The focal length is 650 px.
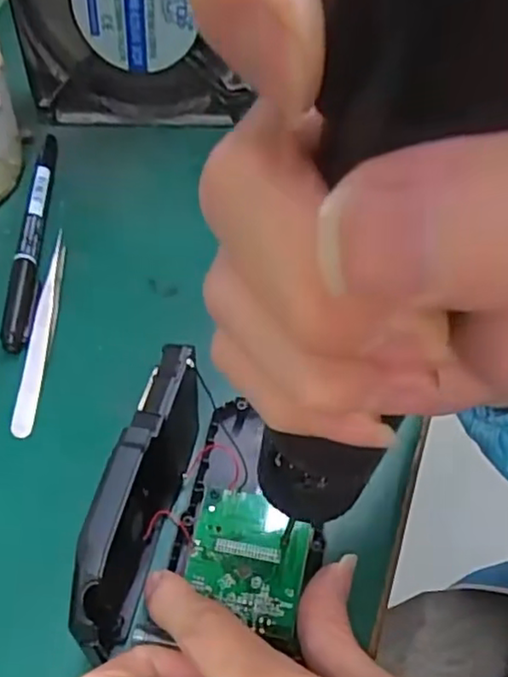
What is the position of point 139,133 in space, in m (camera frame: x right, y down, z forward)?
(-0.065, -0.103, 0.395)

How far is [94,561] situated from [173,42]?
275 millimetres

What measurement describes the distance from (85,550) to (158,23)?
0.890 feet

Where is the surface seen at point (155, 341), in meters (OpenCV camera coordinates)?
(-0.047, 0.006, 0.312)

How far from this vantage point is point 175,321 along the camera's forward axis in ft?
1.042

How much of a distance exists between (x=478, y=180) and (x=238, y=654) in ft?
0.423

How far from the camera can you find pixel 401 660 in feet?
1.205

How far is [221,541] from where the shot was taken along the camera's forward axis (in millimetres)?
237

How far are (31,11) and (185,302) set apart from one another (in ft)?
0.521

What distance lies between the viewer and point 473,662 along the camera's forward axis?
35.8 cm

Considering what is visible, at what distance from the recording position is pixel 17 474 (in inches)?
10.24

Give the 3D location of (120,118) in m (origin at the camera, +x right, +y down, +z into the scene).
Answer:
(-0.076, -0.111, 0.399)

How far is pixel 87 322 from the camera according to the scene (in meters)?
0.311

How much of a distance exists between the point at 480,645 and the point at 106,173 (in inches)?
13.58

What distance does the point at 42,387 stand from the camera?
0.281 metres

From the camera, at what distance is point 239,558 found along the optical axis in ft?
0.762

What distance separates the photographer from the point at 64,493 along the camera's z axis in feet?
0.848
